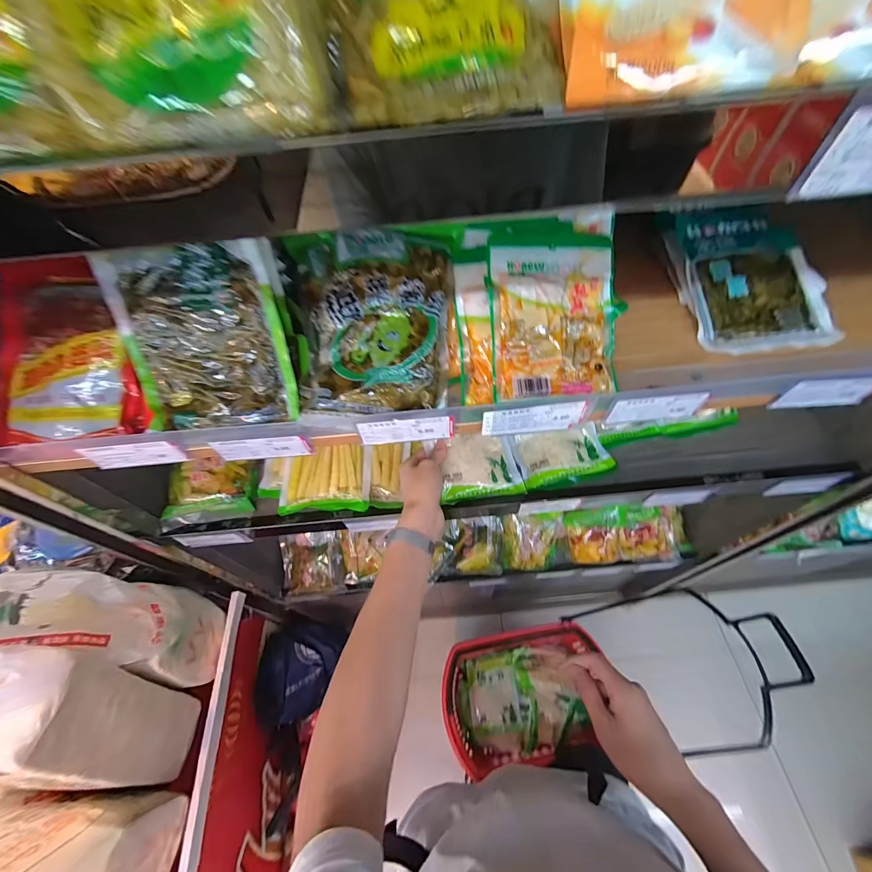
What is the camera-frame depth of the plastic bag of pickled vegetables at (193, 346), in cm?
36.4
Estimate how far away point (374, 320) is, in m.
0.37
